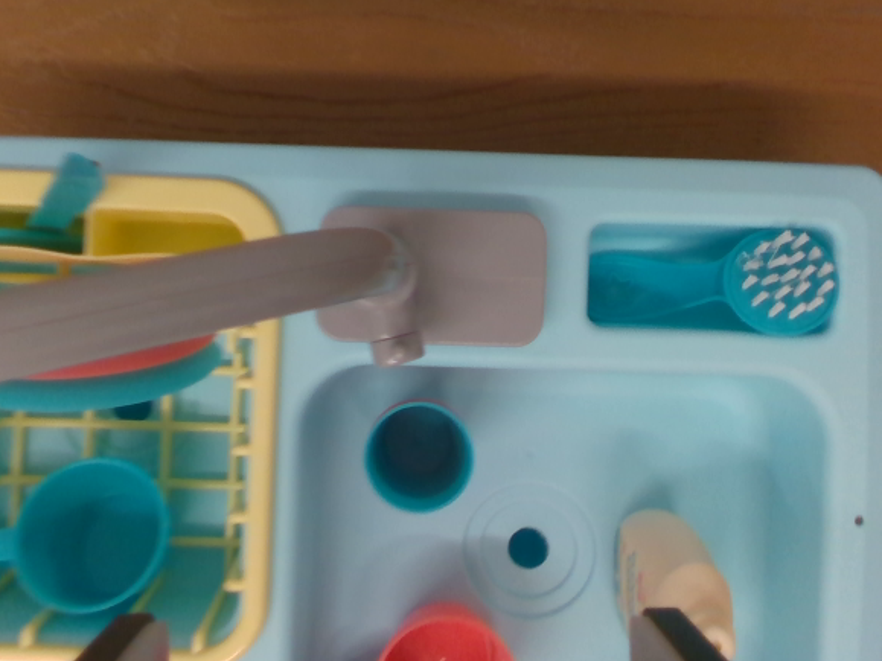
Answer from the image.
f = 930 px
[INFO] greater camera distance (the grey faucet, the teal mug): the teal mug
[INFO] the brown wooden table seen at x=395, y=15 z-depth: 45.5 centimeters
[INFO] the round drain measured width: 5.8 centimeters
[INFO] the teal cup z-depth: 40.2 centimeters
